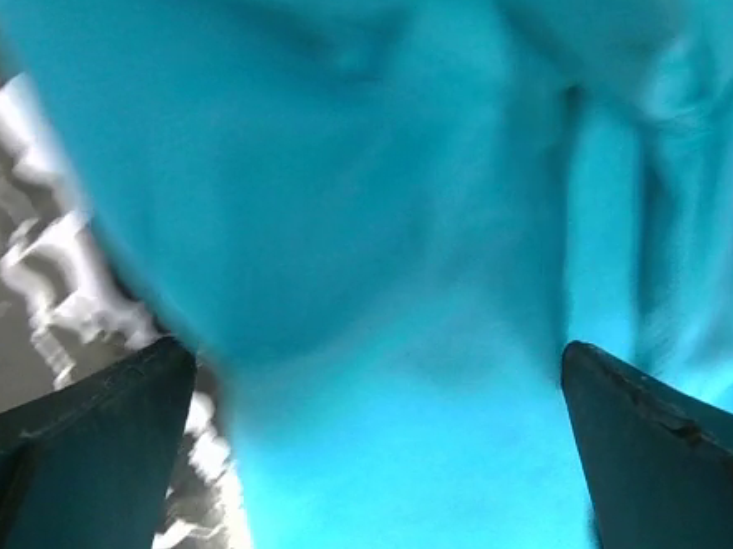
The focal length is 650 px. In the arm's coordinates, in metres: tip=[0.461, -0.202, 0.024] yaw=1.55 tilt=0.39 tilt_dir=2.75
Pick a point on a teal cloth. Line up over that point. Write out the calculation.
Teal cloth: pixel (407, 130)
Spot straight below the gripper: (377, 353)
Offset right in the image ≈ 0.005 m
Offset up in the image ≈ 0.052 m
Image right, in the arm's axes = (cos(yaw), sin(yaw)) = (cos(1.55), sin(1.55)) = (0.021, 1.000)
Image up, in the arm's axes = (-sin(yaw), cos(yaw)) = (-1.000, 0.021)
Move = offset right × image right + offset up × image up = 0.005 × (0.021, 1.000) + 0.052 × (-1.000, 0.021) = (-0.052, 0.006) m
Target = tip + move = (0.461, -0.202) + (-0.052, 0.006) = (0.409, -0.196) m
Length of the move = √((-0.052)² + 0.006²) = 0.052 m
Lined up before moving (within 0.02 m)? 0.052 ≥ 0.02, so no
